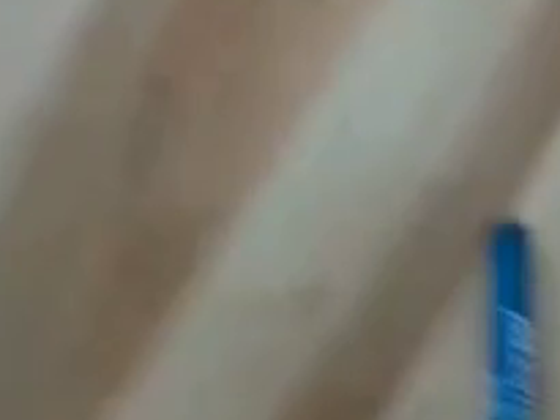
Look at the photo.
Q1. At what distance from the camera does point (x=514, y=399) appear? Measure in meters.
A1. 0.164 m

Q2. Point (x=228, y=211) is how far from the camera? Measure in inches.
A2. 6.6 in

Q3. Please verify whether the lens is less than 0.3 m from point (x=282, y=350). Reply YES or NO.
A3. YES

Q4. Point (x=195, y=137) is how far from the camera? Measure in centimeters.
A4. 16.8 cm

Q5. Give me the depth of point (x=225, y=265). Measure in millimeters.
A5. 165 mm

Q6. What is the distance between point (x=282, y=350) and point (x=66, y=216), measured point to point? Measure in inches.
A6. 1.8 in

